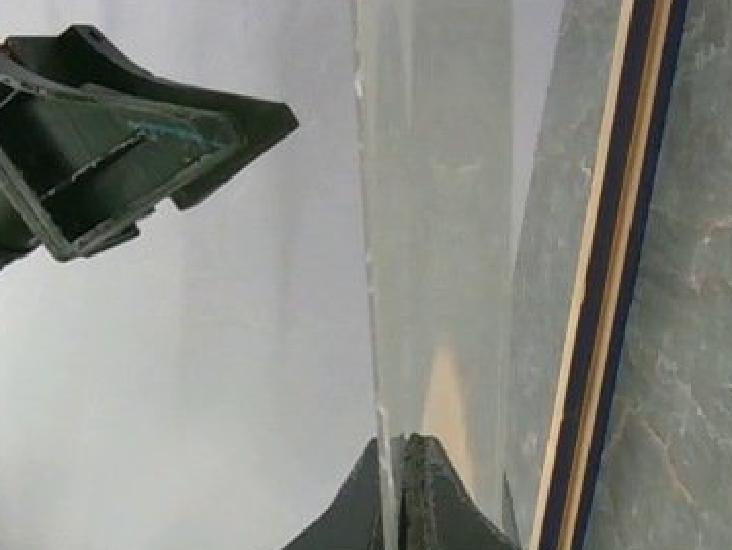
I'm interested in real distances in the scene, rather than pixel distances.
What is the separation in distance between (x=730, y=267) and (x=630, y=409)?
9.8cm

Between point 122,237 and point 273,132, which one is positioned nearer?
point 122,237

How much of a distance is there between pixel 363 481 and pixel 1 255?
1.114 feet

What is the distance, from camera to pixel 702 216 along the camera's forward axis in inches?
12.14

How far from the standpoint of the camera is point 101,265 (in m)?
0.721

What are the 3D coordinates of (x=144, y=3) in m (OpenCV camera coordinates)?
(-0.153, -0.186, 0.639)

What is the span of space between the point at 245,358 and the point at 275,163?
17.3 cm

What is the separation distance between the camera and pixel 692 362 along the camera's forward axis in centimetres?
30.2

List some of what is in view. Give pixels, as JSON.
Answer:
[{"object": "clear pane", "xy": [429, 165]}]

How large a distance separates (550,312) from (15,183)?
30.0 centimetres

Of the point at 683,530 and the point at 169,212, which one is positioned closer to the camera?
the point at 683,530

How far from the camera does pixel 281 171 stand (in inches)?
27.06

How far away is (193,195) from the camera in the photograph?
44.8 centimetres

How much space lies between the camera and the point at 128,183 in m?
0.361

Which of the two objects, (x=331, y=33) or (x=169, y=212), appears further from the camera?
(x=169, y=212)

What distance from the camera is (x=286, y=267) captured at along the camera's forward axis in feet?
2.365

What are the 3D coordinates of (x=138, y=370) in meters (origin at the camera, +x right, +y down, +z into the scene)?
(-0.193, 0.082, 0.759)

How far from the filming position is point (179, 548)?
0.834 meters
